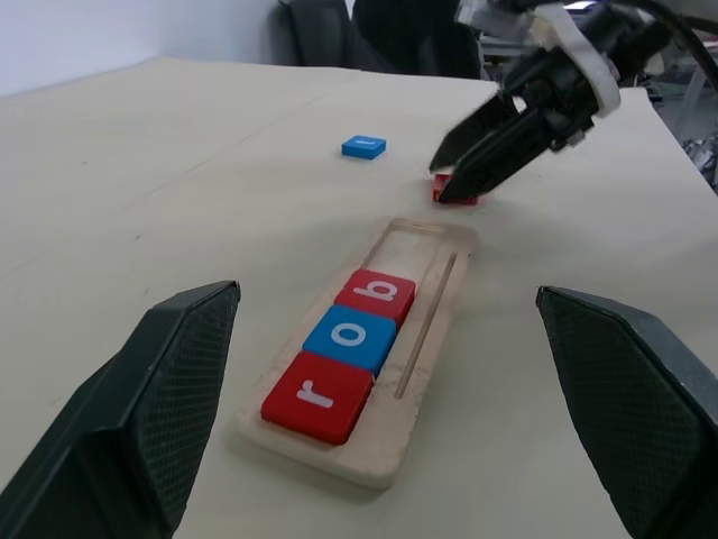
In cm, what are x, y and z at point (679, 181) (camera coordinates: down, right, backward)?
(-7.4, 26.0, -35.8)

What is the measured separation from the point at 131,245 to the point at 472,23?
24.3 centimetres

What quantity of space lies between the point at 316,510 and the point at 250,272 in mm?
139

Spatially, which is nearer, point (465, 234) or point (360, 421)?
point (360, 421)

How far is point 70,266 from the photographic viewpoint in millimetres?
254

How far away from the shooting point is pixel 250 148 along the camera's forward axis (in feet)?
1.373

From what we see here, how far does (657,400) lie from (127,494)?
77 millimetres

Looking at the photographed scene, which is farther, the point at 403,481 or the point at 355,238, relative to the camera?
the point at 355,238

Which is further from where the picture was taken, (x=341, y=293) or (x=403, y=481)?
(x=341, y=293)

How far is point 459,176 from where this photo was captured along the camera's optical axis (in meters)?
0.266

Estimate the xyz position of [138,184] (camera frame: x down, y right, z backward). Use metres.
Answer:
(-0.069, -0.175, -0.351)

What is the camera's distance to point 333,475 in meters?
0.151

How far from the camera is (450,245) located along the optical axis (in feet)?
0.848

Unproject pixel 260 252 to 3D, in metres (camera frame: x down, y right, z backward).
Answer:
(-0.012, -0.059, -0.266)

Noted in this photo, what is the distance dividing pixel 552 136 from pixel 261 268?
0.177 m

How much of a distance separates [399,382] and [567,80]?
180mm

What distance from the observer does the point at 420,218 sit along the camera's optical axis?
0.987 ft

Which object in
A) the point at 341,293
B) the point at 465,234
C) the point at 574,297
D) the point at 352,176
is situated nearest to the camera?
the point at 574,297

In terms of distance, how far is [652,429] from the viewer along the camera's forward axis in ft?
0.215

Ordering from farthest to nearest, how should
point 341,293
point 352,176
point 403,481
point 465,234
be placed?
1. point 352,176
2. point 465,234
3. point 341,293
4. point 403,481

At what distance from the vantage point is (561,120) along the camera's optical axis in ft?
0.781

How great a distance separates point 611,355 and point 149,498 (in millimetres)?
76

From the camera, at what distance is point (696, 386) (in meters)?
0.061
